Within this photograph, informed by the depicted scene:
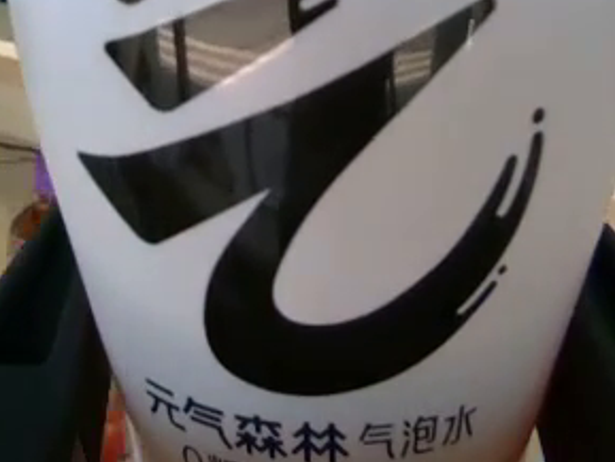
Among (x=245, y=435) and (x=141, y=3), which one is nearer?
(x=141, y=3)

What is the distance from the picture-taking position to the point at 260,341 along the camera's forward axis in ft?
0.24

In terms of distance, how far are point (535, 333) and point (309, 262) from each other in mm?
29

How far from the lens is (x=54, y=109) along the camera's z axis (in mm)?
69

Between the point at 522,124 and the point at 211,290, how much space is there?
0.111ft

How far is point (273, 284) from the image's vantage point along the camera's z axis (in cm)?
6.9

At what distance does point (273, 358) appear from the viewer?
0.07 metres

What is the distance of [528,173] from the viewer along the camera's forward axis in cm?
6.7

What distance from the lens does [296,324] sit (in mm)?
71

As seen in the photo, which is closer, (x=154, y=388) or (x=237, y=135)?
(x=237, y=135)

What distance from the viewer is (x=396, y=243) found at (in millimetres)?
67

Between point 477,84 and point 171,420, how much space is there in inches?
2.04

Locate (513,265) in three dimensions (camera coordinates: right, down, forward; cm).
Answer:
(2.1, 0.3, 7.2)

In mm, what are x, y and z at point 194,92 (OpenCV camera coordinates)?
(-10, -12, 60)

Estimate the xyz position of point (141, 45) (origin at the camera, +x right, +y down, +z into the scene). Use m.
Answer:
(-0.015, -0.017, 0.060)

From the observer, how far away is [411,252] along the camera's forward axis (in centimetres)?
6.7

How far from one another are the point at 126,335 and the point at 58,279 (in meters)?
0.02

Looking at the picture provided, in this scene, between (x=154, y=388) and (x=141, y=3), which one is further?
(x=154, y=388)

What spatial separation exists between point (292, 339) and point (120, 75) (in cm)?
3.1

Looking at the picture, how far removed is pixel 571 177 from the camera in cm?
7.0
